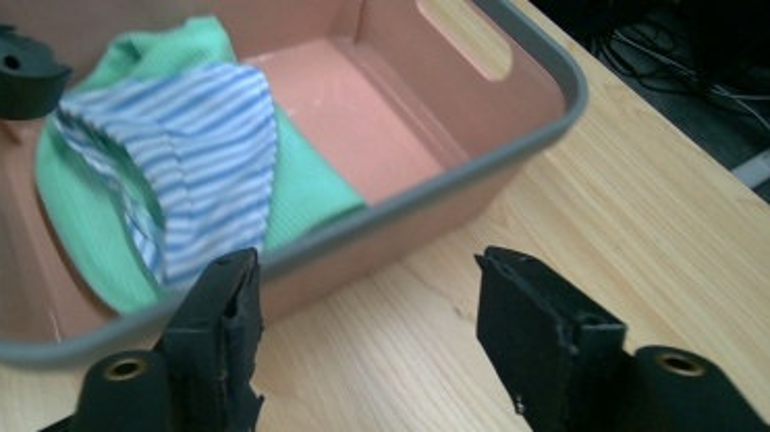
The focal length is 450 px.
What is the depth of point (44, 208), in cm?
24.0
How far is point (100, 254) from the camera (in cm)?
22.4
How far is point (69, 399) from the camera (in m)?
0.20
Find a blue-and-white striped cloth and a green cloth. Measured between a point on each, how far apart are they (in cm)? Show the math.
Blue-and-white striped cloth: pixel (183, 127), depth ≈ 24.4 cm
Green cloth: pixel (314, 196), depth ≈ 23.5 cm
Difference in the image plane ≈ 8.1 cm
Depth difference = 24.4 - 23.5 = 0.9 cm
Straight-line distance = √(difference in the image plane² + depth difference²) = √(8.1² + 0.9²) = 8.1 cm
